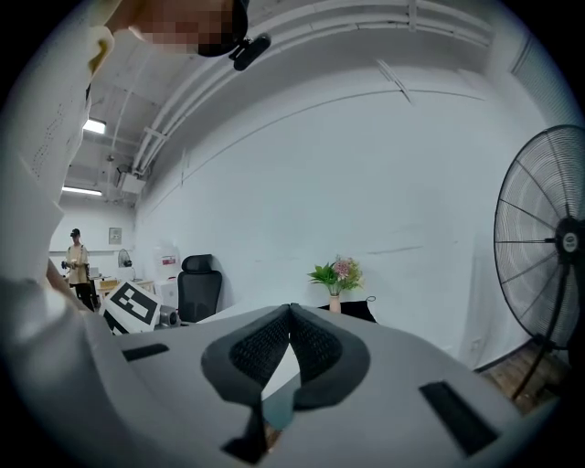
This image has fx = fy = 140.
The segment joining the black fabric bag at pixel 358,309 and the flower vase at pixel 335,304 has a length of 0.145 m.
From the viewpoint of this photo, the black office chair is 0.995 m away.
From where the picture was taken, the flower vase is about 0.601 m away.
